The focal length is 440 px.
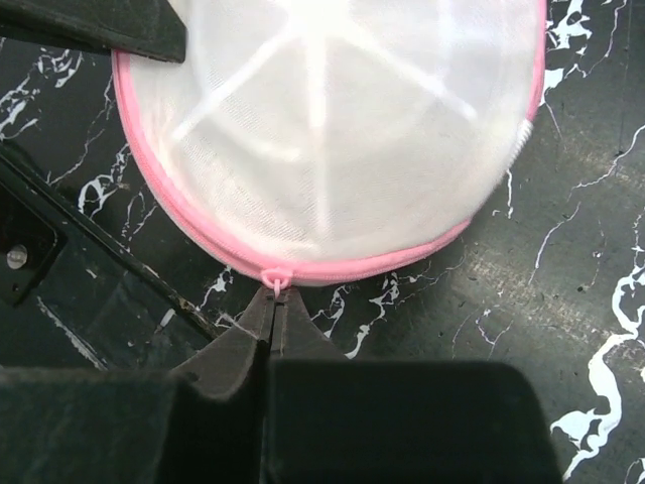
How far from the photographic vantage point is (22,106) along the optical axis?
0.371 meters

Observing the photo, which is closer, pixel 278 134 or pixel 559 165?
pixel 278 134

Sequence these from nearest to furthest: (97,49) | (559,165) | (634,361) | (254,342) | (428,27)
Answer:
(254,342) < (428,27) < (97,49) < (634,361) < (559,165)

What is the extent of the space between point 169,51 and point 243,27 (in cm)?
2.8

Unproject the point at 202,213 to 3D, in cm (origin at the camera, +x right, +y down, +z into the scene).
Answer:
(-4.2, -1.0, 15.0)

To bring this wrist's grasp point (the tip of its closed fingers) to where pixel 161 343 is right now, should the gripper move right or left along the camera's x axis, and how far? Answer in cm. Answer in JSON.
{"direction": "left", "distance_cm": 9.6}

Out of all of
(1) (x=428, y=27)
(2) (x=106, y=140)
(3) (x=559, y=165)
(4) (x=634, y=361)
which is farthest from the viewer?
(2) (x=106, y=140)

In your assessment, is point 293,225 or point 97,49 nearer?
point 293,225

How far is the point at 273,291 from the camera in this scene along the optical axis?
0.136 metres

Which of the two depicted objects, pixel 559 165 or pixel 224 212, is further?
pixel 559 165

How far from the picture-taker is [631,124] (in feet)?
0.826

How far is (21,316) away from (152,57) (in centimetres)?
27.2

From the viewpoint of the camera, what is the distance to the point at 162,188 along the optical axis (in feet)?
0.505

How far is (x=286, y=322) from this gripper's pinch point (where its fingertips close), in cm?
4.1

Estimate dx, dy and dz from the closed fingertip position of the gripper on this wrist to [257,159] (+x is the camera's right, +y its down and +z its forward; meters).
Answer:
(-0.008, -0.048, 0.006)

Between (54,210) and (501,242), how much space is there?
0.330 m

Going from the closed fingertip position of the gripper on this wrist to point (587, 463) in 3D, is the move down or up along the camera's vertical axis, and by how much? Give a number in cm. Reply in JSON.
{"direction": "down", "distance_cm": 9.2}

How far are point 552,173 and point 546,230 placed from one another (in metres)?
0.034

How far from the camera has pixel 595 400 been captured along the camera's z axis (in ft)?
0.750

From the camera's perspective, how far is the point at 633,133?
251mm

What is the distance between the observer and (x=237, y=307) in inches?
11.21

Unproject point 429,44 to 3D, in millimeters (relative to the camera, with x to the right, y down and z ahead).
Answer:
(36, -67, 151)

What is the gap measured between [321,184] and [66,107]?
31.3 centimetres

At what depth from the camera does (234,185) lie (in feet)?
0.505

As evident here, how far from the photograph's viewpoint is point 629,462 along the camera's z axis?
22.0 centimetres

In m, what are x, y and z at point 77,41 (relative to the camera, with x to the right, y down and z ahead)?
(-0.095, -0.078, 0.164)

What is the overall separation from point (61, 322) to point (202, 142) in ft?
0.785
